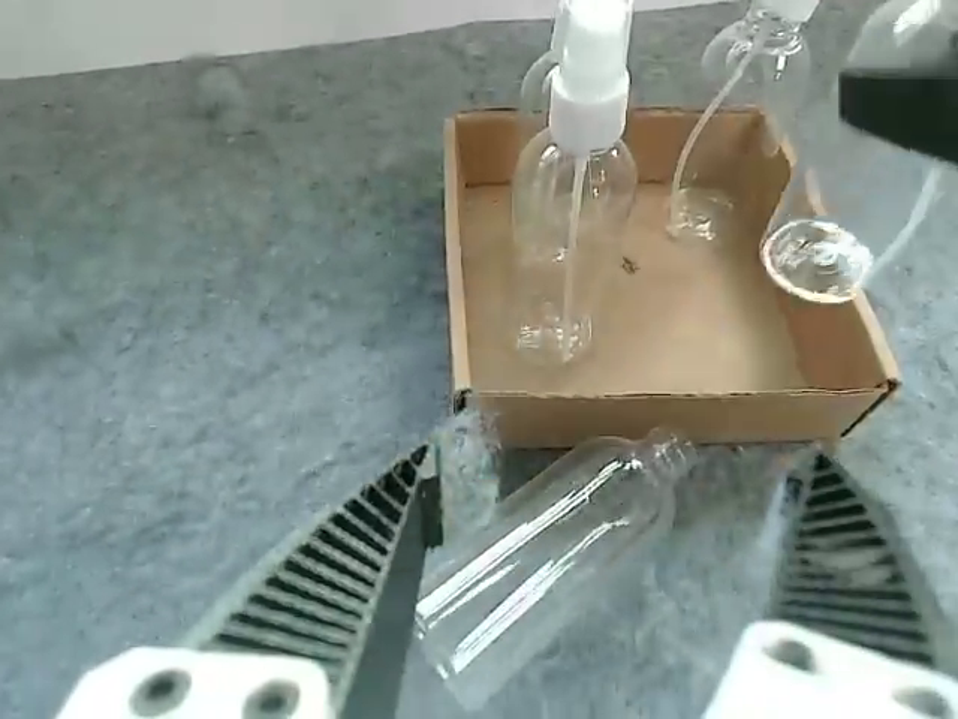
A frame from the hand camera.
**Is the width of the bottle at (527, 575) shorter than 2 cm? Yes or no?**
No

**Image-space vertical direction needed to move the cardboard box at (707, 352) onto the bottle: up or down?**
Down

**The bottle is the destination. Which way should the cardboard box at (707, 352) be pushed: left or right?**
Left

